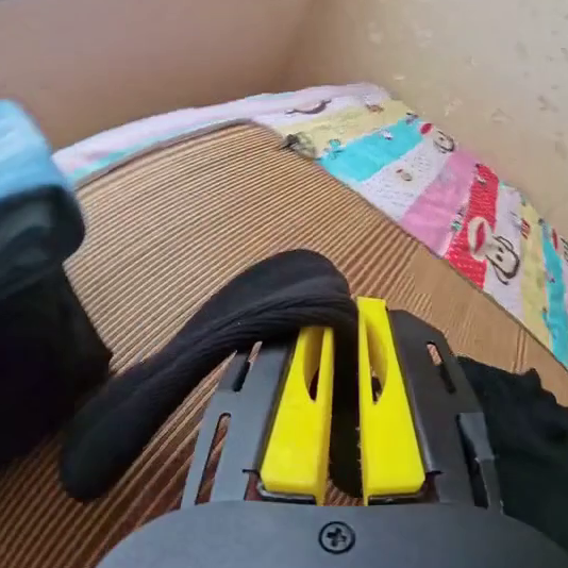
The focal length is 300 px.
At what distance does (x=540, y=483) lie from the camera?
27.9cm

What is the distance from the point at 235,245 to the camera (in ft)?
1.445

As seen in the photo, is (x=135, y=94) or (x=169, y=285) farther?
(x=135, y=94)

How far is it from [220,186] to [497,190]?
39.83 inches

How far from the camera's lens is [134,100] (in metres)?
0.990

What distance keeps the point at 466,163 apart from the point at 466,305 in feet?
2.602

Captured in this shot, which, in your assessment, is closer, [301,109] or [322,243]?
[322,243]

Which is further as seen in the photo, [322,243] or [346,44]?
[346,44]

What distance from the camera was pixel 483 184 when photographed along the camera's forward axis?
0.904 m

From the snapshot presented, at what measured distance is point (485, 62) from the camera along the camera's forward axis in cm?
81.5

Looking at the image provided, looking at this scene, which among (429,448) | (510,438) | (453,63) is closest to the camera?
(429,448)

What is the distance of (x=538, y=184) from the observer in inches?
35.74

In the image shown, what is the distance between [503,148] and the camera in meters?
0.943

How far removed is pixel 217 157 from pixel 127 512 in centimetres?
55.4

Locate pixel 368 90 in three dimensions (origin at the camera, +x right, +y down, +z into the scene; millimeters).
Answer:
(309, -808, 1070)

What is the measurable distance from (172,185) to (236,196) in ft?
0.357

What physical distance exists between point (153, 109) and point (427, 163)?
1.083 meters

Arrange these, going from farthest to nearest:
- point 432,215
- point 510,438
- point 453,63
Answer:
point 453,63, point 432,215, point 510,438

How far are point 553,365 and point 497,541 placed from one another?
699 mm

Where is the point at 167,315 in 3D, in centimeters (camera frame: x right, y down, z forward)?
(-14.2, 3.6, 35.3)

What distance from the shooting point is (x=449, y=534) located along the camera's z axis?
0.038m

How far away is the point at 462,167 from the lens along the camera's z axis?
36.38 inches

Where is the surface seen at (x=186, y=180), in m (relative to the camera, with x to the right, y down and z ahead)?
(-0.170, -0.174, 0.492)
